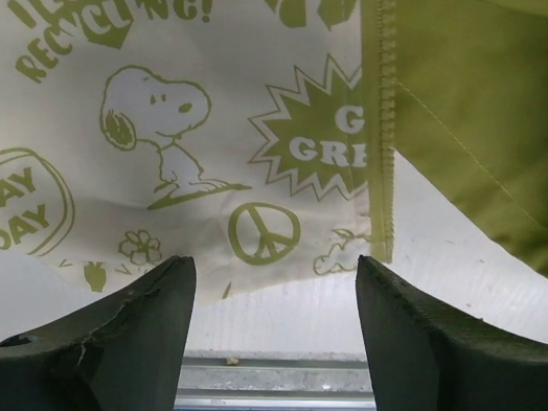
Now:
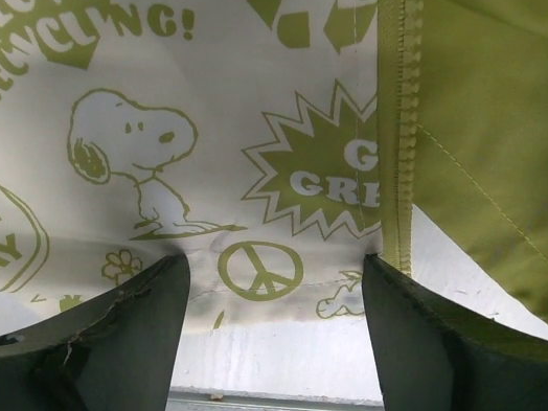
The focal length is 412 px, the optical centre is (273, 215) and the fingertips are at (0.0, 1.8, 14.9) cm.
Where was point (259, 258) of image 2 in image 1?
[262, 220]
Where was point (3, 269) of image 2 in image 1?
[32, 235]
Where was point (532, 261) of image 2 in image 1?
[508, 208]
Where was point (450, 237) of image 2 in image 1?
[437, 188]
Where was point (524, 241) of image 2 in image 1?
[500, 189]
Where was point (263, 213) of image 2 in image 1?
[265, 175]
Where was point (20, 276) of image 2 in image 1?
[48, 241]
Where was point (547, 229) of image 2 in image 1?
[518, 178]
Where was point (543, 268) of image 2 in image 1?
[517, 214]
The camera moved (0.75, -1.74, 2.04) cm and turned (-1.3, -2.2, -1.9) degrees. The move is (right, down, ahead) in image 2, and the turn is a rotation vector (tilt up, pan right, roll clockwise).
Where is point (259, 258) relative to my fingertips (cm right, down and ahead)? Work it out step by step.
Match in image 1: (262, 220)
Lens distortion: small
With the camera's turn undone = (262, 220) rotated by (1.3, 2.2, 1.9) degrees = (278, 211)
Parallax in y = 211 - 258 = -47 px
Pixels from centre = 211 - 215 = -4 px
Depth = (focal length * move down - pixels from centre * move ahead) / parallax = (412 * (-1.74) - (-4) * 2.04) / (-47) = (-716.88 - (-8.16)) / (-47) = -708.72 / (-47) = 15.1 cm
Right of the camera = (x - centre x) * depth / focal length = (259 - 273) * 15.1 / 412 = -0.5 cm
Down from the camera = (y - centre y) * depth / focal length = (258 - 215) * 15.1 / 412 = 1.6 cm
Offset = (right, down, depth) - fingertips = (-0.5, 1.6, 15.1) - (0.0, 1.8, 14.9) = (-0.5, -0.2, 0.2) cm
Is that point where the fingertips would close? yes
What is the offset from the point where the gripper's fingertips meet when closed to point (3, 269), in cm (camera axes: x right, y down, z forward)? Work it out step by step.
Match in image 1: (32, 235)
Lens distortion: small
With the camera's turn undone = (32, 235) rotated by (1.3, 2.2, 1.9) degrees = (53, 218)
Parallax in y = 218 - 269 = -51 px
Pixels from centre = 218 - 215 = 3 px
Depth = (focal length * move down - pixels from centre * move ahead) / parallax = (412 * (-1.74) - 3 * 2.04) / (-51) = (-716.88 - 6.12) / (-51) = -723 / (-51) = 14.2 cm
Right of the camera = (x - centre x) * depth / focal length = (3 - 273) * 14.2 / 412 = -9.3 cm
Down from the camera = (y - centre y) * depth / focal length = (269 - 215) * 14.2 / 412 = 1.9 cm
Offset = (right, down, depth) - fingertips = (-9.3, 1.9, 14.2) - (0.0, 1.8, 14.9) = (-9.3, 0.1, -0.7) cm
Is that point where the fingertips would close? no
